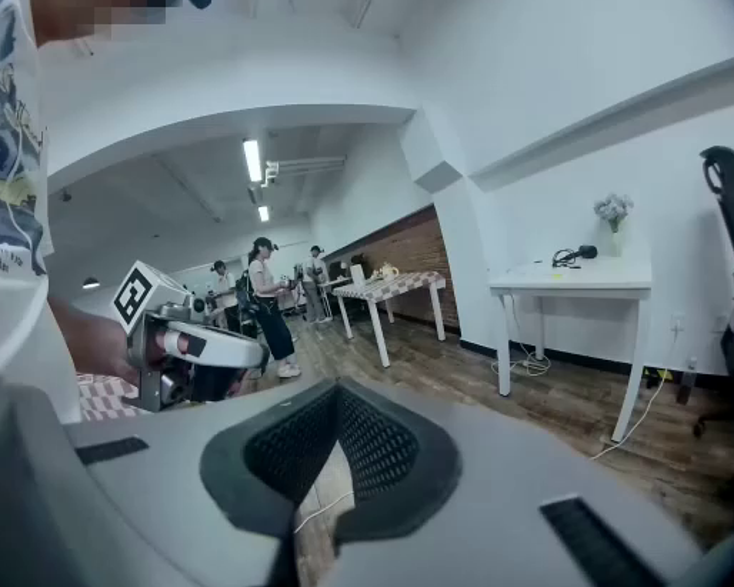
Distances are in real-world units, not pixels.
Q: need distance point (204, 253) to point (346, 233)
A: 397.9 centimetres
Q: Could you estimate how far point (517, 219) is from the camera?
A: 144.0 centimetres
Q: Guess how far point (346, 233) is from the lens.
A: 438.4 centimetres
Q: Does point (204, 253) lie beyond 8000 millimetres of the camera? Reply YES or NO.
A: NO
